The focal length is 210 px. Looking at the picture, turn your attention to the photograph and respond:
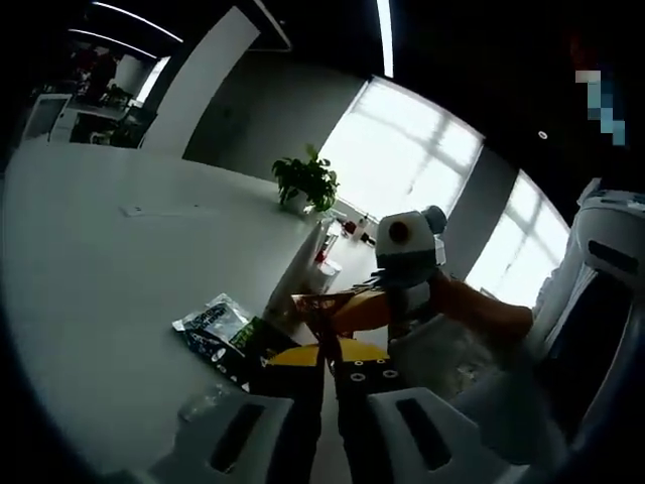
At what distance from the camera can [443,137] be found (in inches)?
86.48

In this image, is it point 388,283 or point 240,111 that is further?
point 240,111

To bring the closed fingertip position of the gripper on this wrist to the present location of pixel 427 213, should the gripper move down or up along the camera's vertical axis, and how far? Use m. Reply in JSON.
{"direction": "up", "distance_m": 0.085}

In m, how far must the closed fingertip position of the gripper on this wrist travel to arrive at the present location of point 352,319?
0.024

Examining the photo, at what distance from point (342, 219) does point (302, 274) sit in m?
1.587

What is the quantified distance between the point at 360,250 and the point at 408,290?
104.1cm

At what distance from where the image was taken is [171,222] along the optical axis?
37.7 centimetres

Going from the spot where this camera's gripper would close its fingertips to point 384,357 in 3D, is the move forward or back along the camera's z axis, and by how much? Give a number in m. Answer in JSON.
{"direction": "back", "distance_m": 0.047}

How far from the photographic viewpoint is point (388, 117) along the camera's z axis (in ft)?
7.668

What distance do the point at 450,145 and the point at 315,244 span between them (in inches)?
109.80

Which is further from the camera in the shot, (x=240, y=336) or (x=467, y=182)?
(x=467, y=182)

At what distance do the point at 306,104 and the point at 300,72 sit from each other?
0.662 m

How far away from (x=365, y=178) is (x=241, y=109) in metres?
2.217

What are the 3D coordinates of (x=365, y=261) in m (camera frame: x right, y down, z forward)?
(0.183, 0.094, 1.005)

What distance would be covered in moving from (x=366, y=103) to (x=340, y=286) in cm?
270.6

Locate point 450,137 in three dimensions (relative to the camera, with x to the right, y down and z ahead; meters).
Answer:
(1.600, -1.343, 2.170)

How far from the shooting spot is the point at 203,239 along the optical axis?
1.328 feet

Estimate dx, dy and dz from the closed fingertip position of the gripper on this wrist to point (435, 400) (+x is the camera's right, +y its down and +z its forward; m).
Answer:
(0.036, -0.001, -0.078)

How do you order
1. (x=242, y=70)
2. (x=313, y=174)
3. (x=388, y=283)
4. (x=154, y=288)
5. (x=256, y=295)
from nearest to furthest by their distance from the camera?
(x=388, y=283), (x=154, y=288), (x=256, y=295), (x=313, y=174), (x=242, y=70)

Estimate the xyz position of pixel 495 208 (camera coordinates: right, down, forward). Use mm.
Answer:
(2157, -431, 2077)

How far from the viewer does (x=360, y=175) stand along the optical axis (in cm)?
251.2

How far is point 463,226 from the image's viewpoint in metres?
2.223

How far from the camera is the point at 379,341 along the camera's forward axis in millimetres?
422

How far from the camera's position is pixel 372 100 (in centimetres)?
235.1

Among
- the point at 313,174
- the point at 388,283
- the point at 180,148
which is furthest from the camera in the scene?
the point at 180,148

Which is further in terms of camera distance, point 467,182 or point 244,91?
point 244,91

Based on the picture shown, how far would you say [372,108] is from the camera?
2366mm
